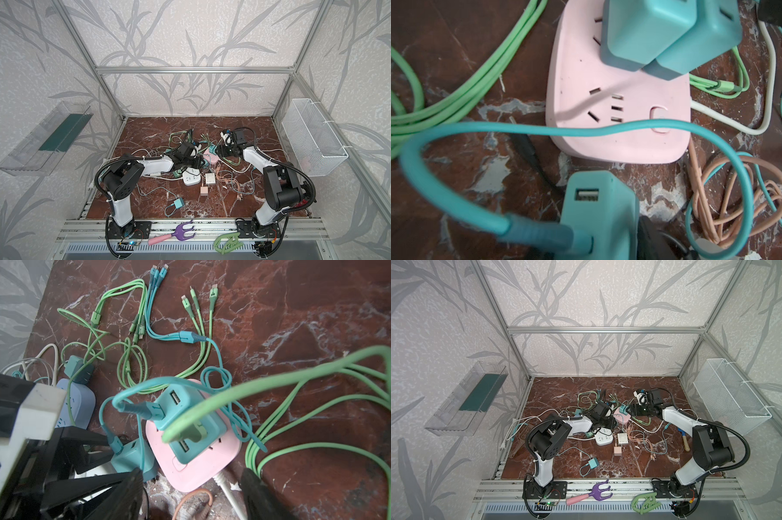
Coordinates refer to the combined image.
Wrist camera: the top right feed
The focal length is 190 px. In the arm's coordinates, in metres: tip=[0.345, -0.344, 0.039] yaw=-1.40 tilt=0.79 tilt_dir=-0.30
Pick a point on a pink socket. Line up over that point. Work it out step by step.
Pink socket: at (617, 116)
Spot straight below the gripper: (598, 228)
Offset right in the image ~ 0.010 m
Offset up in the image ~ 0.054 m
Image right, in the arm's axes = (cos(yaw), sin(yaw)) = (cos(-1.40), sin(-1.40)) = (0.170, -0.985)
Image up, in the arm's axes = (-sin(yaw), cos(yaw)) = (0.985, 0.170)
Move = offset right * image right + offset up * image up = 0.010 * (0.170, -0.985) + 0.054 * (0.985, 0.170) = (0.055, -0.001) m
New position = tip + move = (0.345, -0.344) + (0.055, -0.001) = (0.400, -0.345) m
Distance to move = sqrt(0.055**2 + (-0.001)**2) = 0.055 m
Lined up to begin with (within 0.02 m)? 0.055 >= 0.02, so no
